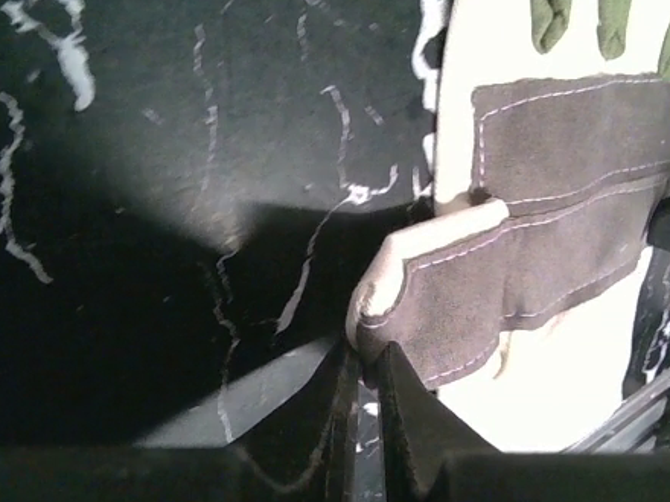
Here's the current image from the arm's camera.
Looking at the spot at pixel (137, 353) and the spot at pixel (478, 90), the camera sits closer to the spot at pixel (137, 353).
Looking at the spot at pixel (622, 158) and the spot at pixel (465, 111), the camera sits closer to the spot at pixel (465, 111).
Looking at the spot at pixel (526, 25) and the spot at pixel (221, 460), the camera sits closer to the spot at pixel (221, 460).
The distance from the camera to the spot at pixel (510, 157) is 0.167 m.
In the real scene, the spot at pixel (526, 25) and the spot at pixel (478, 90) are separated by 0.022 m, point to point.
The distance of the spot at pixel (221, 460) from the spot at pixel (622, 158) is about 0.203 m.
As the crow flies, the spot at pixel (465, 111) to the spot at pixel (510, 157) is 0.022 m.
